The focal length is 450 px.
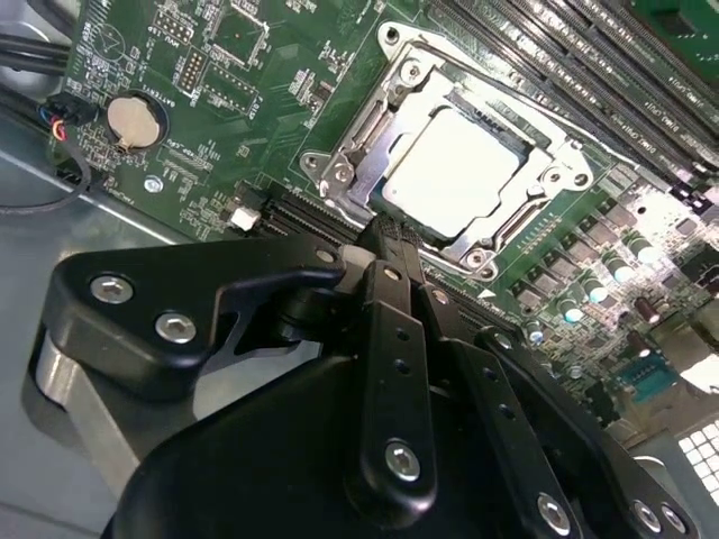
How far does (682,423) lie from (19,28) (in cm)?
33.6

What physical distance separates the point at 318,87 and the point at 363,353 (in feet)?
0.382

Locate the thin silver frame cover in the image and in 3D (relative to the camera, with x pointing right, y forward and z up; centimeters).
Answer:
[495,229], at (5.8, 18.7, 1.6)

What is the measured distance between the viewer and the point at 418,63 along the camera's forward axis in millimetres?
153

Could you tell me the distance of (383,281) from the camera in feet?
0.374

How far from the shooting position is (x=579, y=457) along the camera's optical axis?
0.090m

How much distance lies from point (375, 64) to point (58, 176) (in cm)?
13.5

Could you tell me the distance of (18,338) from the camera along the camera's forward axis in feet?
0.437

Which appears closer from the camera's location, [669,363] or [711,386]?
[711,386]

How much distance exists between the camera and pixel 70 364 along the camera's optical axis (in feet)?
0.225

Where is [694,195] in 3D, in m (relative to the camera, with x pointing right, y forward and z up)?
(0.127, 0.165, 0.027)

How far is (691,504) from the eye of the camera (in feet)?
0.631

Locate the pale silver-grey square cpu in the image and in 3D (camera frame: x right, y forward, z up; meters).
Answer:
(455, 170), at (0.038, 0.172, 0.038)

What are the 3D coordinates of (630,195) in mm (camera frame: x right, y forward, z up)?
(113, 182, 30)

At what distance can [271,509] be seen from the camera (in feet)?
0.181

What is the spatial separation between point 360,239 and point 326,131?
0.048 metres

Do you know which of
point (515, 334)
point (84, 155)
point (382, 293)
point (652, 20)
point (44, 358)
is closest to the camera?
point (44, 358)

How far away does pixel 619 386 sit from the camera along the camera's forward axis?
241mm

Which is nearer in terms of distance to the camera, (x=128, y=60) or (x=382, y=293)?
(x=382, y=293)
